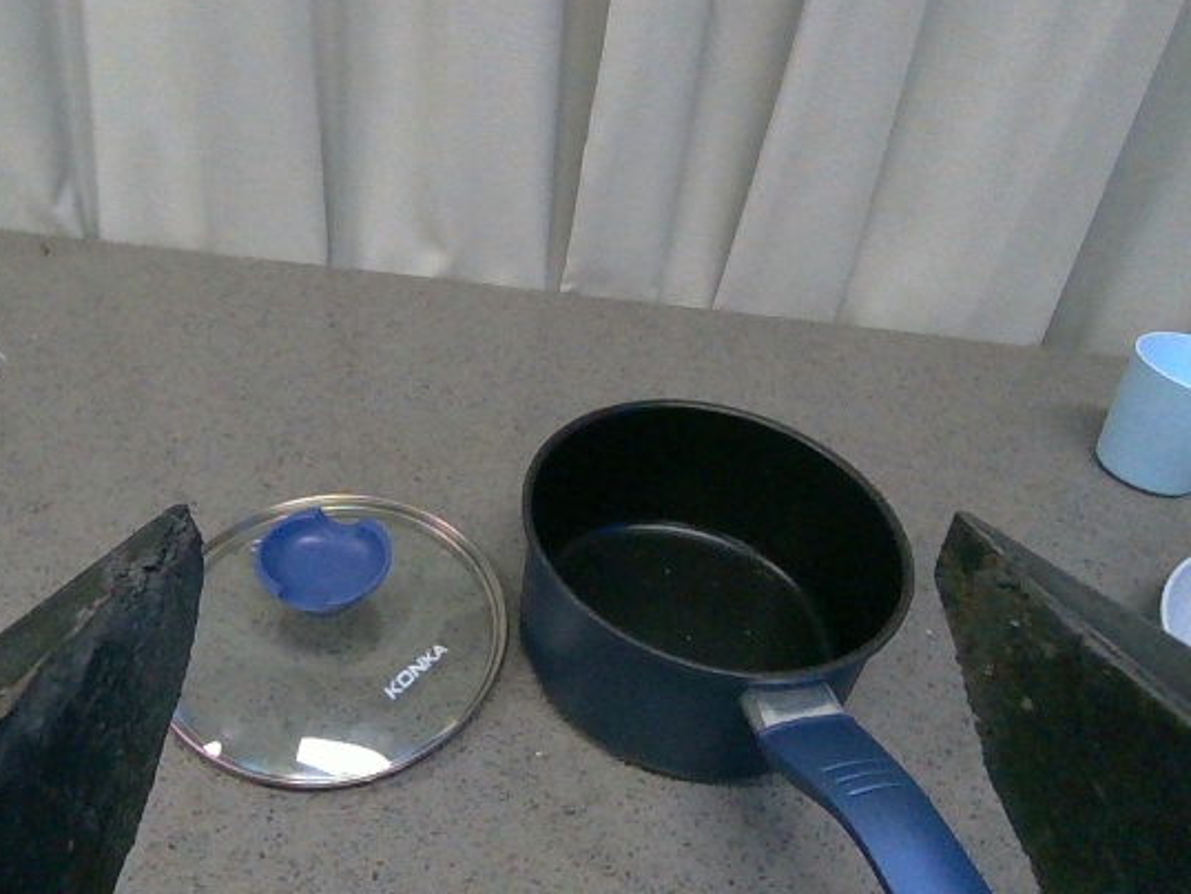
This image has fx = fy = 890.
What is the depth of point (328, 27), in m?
0.646
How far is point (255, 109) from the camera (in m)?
0.673
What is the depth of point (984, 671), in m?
0.090
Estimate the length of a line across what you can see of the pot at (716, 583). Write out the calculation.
Physical size ≈ 15.3 cm
Opposite edges: (709, 779), (860, 474)
Apparent size = √((860 − 709)² + (779 − 474)²) = 340 px
